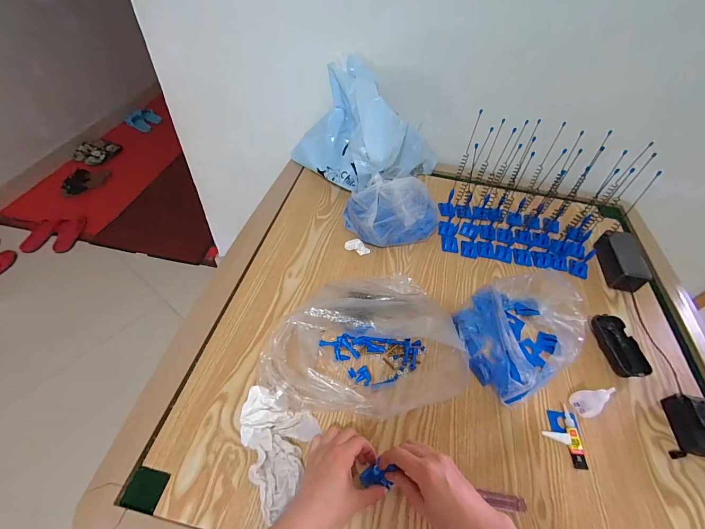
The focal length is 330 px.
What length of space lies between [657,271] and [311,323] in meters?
0.785

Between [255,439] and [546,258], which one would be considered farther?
[546,258]

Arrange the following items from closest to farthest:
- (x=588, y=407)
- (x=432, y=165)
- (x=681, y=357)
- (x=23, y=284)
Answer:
(x=588, y=407)
(x=681, y=357)
(x=432, y=165)
(x=23, y=284)

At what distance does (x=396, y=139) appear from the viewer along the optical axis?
672 mm

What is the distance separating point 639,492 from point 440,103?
97.9 cm

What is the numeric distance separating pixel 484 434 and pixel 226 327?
1.427 feet

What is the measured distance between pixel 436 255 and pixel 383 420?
35.6 centimetres

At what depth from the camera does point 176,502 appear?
39.4cm

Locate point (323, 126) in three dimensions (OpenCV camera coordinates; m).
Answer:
(-0.074, -0.353, 0.833)

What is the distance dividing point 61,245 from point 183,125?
4.070 feet

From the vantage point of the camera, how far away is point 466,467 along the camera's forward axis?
0.442 metres

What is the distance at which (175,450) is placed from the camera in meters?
0.430

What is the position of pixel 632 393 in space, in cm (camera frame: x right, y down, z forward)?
(45.8, 21.0, 53.3)

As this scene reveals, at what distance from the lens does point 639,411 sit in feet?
1.680

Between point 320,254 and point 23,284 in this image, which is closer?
point 320,254

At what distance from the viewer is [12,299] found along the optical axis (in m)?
1.566

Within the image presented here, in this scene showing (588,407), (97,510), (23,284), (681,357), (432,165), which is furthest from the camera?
(23,284)

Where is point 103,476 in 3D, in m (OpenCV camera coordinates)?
(-0.316, 0.269, 0.413)

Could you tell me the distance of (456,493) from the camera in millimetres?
347

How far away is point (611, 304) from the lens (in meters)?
0.644

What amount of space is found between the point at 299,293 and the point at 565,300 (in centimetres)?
44.7

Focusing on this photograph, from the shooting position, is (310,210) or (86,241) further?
(86,241)

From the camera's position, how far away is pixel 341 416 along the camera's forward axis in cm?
47.2
